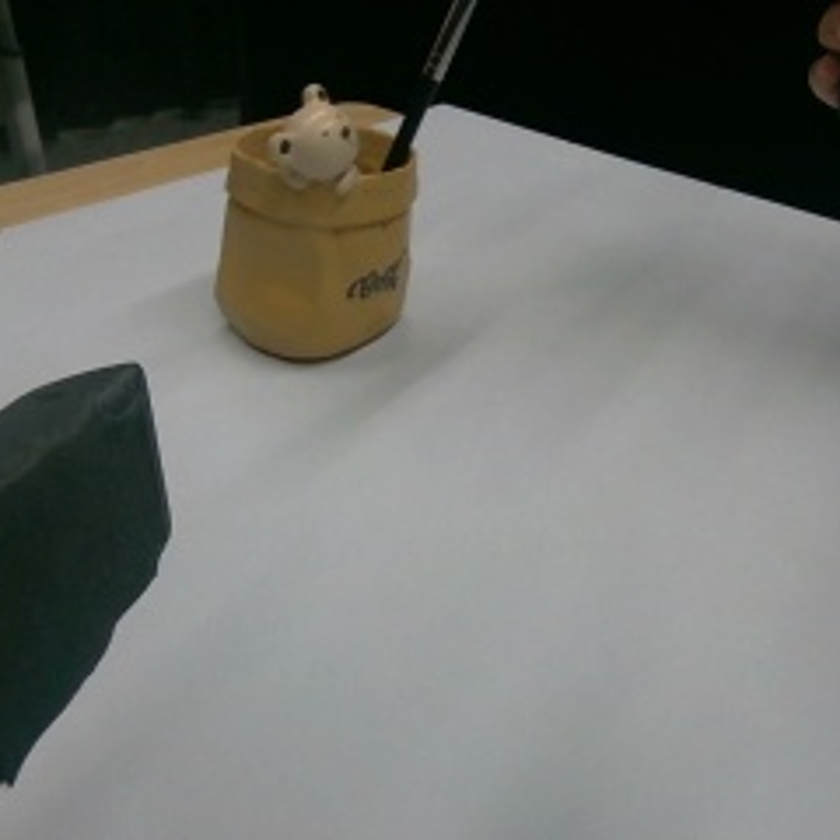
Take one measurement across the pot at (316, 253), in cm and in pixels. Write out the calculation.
True span: about 7.5 cm
Edges: (224, 235), (409, 249)
Span in pixels = sqrt((409 - 224)^2 + (249 - 235)^2) = 186 px
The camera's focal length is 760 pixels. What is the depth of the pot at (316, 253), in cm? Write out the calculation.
Distance from the camera = focal length * true span / span in pixels = 760 * 7.5 / 186 = 30.6 cm
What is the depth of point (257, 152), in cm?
30.6
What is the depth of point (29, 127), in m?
1.62
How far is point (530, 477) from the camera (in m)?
0.28
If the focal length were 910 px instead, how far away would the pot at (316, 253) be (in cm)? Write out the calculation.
Distance from the camera = focal length * true span / span in pixels = 910 * 7.5 / 186 = 36.7 cm
